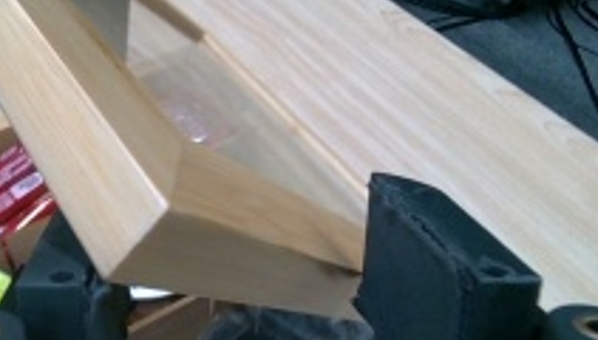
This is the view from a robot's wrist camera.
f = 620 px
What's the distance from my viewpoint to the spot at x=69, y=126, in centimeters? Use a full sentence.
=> The distance from the camera to the spot at x=69, y=126 is 7.7 cm.
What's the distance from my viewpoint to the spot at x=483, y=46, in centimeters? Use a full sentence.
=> The distance from the camera to the spot at x=483, y=46 is 164.8 cm.
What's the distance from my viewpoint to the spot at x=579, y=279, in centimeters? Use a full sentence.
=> The distance from the camera to the spot at x=579, y=279 is 38.6 cm.
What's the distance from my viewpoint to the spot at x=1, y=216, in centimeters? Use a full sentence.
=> The distance from the camera to the spot at x=1, y=216 is 28.1 cm.
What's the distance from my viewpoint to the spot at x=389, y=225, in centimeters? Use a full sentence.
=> The distance from the camera to the spot at x=389, y=225 is 9.4 cm.
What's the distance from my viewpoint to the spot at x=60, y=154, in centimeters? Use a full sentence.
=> The distance from the camera to the spot at x=60, y=154 is 7.6 cm.
